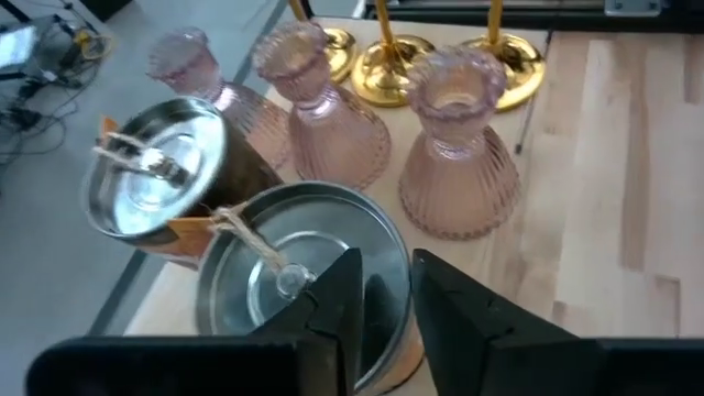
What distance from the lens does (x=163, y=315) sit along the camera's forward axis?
23.2 centimetres

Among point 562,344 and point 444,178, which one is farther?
point 444,178

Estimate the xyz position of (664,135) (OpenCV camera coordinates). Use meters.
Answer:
(0.304, -0.065, 0.346)

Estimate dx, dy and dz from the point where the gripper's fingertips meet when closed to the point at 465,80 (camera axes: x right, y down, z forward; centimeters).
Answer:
(3.3, -6.7, 3.0)

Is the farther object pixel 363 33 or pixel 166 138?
pixel 363 33

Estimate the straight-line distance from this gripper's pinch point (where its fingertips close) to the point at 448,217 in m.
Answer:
0.098

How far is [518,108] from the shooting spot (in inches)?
8.98

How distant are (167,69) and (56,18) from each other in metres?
3.356

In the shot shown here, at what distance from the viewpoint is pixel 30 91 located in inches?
96.86

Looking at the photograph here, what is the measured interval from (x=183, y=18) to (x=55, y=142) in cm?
112.9

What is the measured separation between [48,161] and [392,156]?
259.8cm

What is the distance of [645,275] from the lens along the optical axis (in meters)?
0.300

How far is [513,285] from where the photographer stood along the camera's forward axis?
1.063ft

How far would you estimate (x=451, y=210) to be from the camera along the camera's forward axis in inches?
7.64

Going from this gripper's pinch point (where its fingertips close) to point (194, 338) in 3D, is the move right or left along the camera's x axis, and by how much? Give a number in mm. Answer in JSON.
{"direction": "left", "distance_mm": 27}

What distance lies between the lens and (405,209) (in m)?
0.218

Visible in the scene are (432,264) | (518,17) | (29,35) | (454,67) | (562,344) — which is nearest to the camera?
(562,344)

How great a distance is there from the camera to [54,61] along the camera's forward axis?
2490 mm

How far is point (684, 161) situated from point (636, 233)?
3.54 inches

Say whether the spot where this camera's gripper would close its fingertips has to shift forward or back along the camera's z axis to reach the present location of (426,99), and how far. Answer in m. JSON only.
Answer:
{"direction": "forward", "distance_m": 0.032}

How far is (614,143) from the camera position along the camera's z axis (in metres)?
0.355

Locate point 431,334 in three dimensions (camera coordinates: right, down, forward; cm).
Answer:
(1.9, 3.2, 8.6)

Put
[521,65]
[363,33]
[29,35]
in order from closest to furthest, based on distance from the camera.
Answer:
[521,65]
[363,33]
[29,35]

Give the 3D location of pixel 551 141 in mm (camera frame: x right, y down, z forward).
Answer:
(208, -64, 374)

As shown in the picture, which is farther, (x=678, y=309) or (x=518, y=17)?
(x=518, y=17)

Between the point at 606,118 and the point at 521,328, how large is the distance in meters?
0.403

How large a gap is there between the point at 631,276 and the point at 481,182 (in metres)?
0.222
